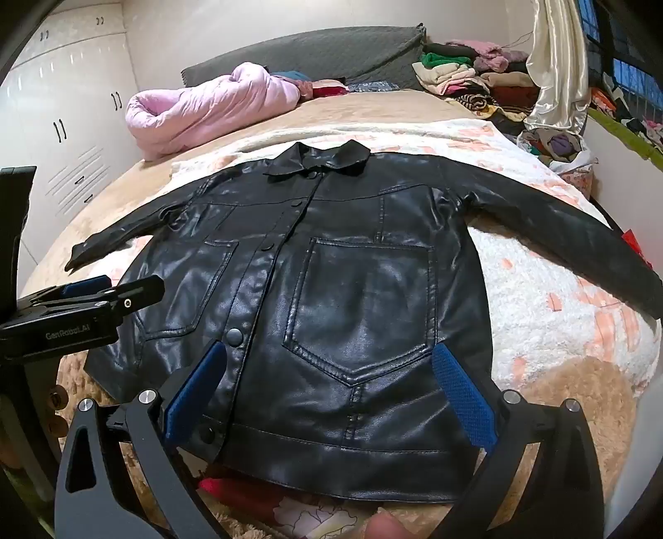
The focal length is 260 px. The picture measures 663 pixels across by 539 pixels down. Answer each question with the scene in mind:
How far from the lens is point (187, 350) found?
209 millimetres

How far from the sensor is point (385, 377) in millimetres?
174

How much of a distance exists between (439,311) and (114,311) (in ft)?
0.74

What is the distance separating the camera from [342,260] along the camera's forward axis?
0.840ft

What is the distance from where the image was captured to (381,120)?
29.43 inches

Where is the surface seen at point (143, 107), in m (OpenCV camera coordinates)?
(-0.911, -0.806, 0.785)

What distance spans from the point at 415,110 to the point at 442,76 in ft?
2.47

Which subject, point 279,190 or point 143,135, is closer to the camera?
point 279,190

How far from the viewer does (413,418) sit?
0.491ft

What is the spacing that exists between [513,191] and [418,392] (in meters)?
0.29

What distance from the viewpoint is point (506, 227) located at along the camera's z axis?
262mm

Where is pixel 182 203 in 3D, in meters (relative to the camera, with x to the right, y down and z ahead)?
(-0.265, -0.123, 0.389)

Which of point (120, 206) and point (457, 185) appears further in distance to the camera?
point (120, 206)

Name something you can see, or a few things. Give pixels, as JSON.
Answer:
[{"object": "fluffy white-and-pink blanket", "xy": [551, 290]}]

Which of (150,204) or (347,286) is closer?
(347,286)

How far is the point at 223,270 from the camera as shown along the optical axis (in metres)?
0.27

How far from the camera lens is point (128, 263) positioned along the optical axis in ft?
1.05

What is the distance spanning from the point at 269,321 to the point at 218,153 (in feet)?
2.15
